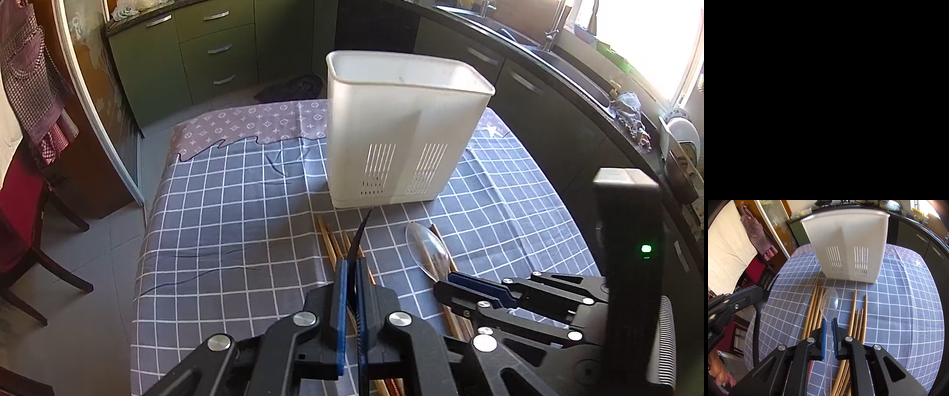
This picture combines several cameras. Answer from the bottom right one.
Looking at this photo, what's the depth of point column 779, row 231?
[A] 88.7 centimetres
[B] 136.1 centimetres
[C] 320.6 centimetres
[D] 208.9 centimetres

[A] 88.7 centimetres

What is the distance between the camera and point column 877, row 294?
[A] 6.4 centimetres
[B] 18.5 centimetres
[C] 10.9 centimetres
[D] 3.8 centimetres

[B] 18.5 centimetres

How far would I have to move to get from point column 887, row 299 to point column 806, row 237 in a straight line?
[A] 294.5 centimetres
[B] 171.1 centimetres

[B] 171.1 centimetres

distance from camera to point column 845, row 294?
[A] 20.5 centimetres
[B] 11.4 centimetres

[A] 20.5 centimetres

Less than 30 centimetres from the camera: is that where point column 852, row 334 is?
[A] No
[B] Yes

[B] Yes

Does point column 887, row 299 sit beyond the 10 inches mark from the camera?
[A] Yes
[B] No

[B] No

